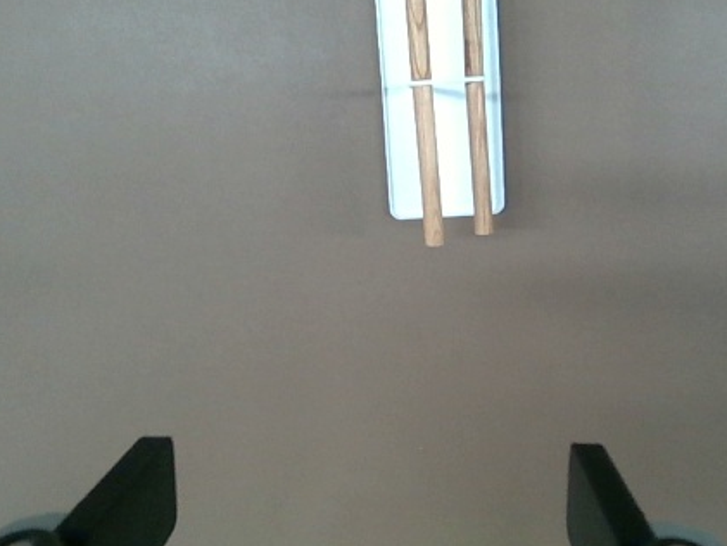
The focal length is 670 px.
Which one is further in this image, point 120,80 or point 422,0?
point 120,80

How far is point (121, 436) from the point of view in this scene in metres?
0.713

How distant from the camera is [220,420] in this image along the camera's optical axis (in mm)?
698

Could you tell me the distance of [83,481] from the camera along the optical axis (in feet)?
2.396

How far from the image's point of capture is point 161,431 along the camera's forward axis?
707 mm

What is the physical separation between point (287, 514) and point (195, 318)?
226mm

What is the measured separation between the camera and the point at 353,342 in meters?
0.664

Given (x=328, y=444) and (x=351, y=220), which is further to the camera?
(x=328, y=444)

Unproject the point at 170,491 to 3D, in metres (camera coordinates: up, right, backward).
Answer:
(-0.049, -0.043, -0.158)

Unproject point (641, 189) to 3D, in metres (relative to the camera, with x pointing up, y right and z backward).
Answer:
(0.077, 0.257, -0.598)

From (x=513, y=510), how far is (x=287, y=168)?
16.27 inches

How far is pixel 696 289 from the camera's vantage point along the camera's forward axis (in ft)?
2.019

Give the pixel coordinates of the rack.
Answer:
(439, 66)

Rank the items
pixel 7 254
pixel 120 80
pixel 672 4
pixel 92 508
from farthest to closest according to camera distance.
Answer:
pixel 7 254
pixel 120 80
pixel 672 4
pixel 92 508

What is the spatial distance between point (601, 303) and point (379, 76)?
0.982 feet

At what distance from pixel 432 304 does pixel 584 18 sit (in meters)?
0.297

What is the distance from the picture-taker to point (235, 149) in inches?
24.68

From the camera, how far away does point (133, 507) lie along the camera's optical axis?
137 millimetres
